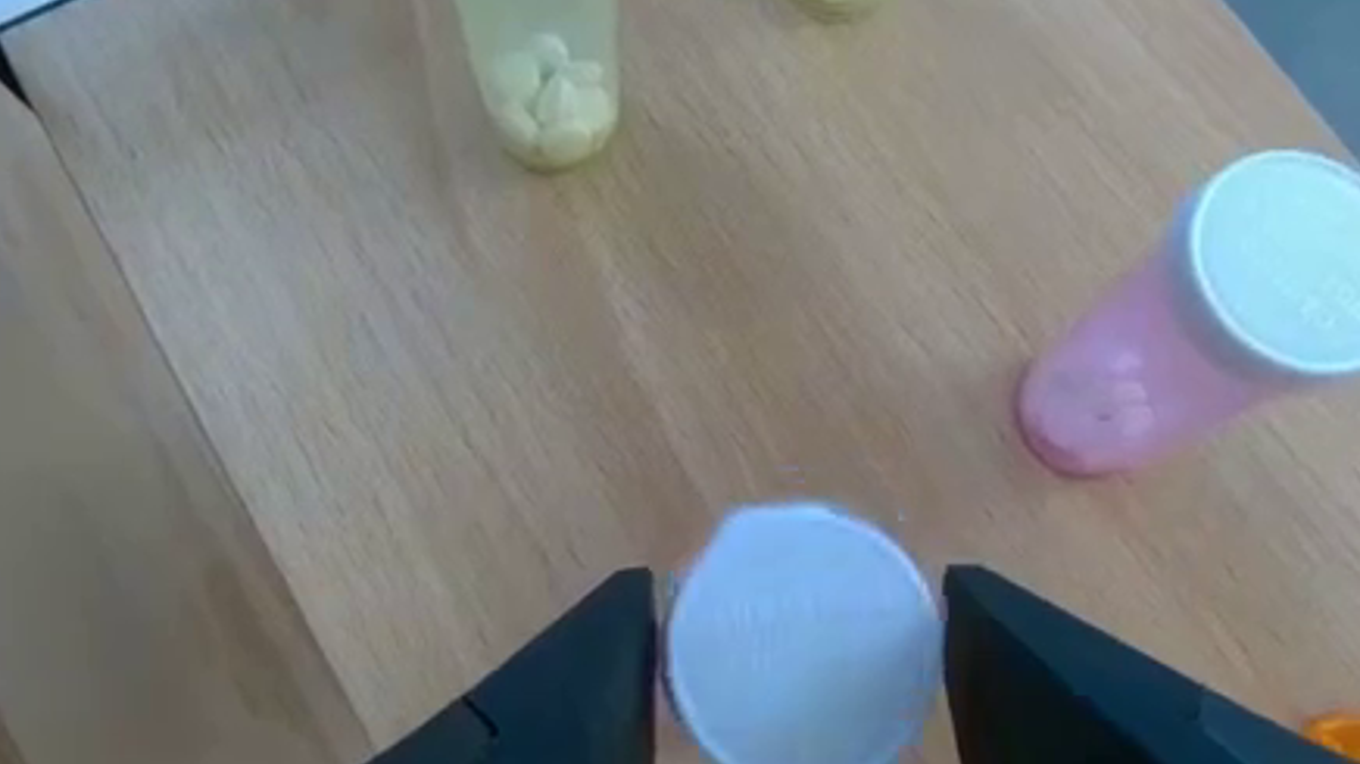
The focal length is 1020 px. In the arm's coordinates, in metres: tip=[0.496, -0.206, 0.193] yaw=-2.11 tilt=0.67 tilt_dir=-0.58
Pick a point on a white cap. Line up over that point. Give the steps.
White cap: pixel (790, 575)
Going straight down, the gripper lands at: (819, 609)
Offset right in the image ≈ -0.004 m
Offset up in the image ≈ 0.001 m
Image right, in the arm's axes = (cos(yaw), sin(yaw)) = (cos(-2.11), sin(-2.11)) = (-0.513, -0.858)
Image up, in the arm's axes = (-sin(yaw), cos(yaw)) = (0.858, -0.513)
Move = offset right * image right + offset up * image up = -0.004 * (-0.513, -0.858) + 0.001 * (0.858, -0.513) = (0.003, 0.003) m
New position = tip + move = (0.496, -0.206) + (0.003, 0.003) = (0.499, -0.203) m
Distance to move = sqrt(0.003^2 + 0.003^2) = 0.004 m
Lined up before the move (within 0.02 m)? 0.004 < 0.02, so yes
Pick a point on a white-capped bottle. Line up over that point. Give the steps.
White-capped bottle: pixel (790, 647)
Going straight down, the gripper lands at: (819, 609)
Offset right in the image ≈ -0.004 m
Offset up in the image ≈ -0.005 m
Image right, in the arm's axes = (cos(yaw), sin(yaw)) = (cos(-2.11), sin(-2.11)) = (-0.513, -0.858)
Image up, in the arm's axes = (-sin(yaw), cos(yaw)) = (0.858, -0.513)
Move = offset right * image right + offset up * image up = -0.004 * (-0.513, -0.858) + (-0.005) * (0.858, -0.513) = (-0.002, 0.006) m
New position = tip + move = (0.496, -0.206) + (-0.002, 0.006) = (0.494, -0.200) m
Distance to move = sqrt((-0.002)^2 + 0.006^2) = 0.006 m
Lined up before the move (within 0.02 m)? 0.006 < 0.02, so yes
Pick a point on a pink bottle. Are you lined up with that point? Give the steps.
Pink bottle: pixel (1224, 310)
Going straight down, the gripper lands at: (819, 609)
Offset right in the image ≈ 0.042 m
Offset up in the image ≈ 0.030 m
Image right, in the arm's axes = (cos(yaw), sin(yaw)) = (cos(-2.11), sin(-2.11)) = (-0.513, -0.858)
Image up, in the arm's axes = (-sin(yaw), cos(yaw)) = (0.858, -0.513)
Move = offset right * image right + offset up * image up = 0.042 * (-0.513, -0.858) + 0.030 * (0.858, -0.513) = (0.004, -0.051) m
New position = tip + move = (0.496, -0.206) + (0.004, -0.051) = (0.500, -0.257) m
Distance to move = sqrt(0.004^2 + (-0.051)^2) = 0.051 m
Lined up (within 0.02 m)? 0.051 >= 0.02, so no
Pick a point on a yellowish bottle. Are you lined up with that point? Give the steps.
Yellowish bottle: pixel (531, 14)
Going straight down, the gripper lands at: (819, 609)
Offset right in the image ≈ -0.037 m
Offset up in the image ≈ 0.081 m
Image right, in the arm's axes = (cos(yaw), sin(yaw)) = (cos(-2.11), sin(-2.11)) = (-0.513, -0.858)
Image up, in the arm's axes = (-sin(yaw), cos(yaw)) = (0.858, -0.513)
Move = offset right * image right + offset up * image up = -0.037 * (-0.513, -0.858) + 0.081 * (0.858, -0.513) = (0.088, -0.010) m
New position = tip + move = (0.496, -0.206) + (0.088, -0.010) = (0.584, -0.216) m
Distance to move = sqrt(0.088^2 + (-0.010)^2) = 0.089 m
Lined up (within 0.02 m)? 0.089 >= 0.02, so no
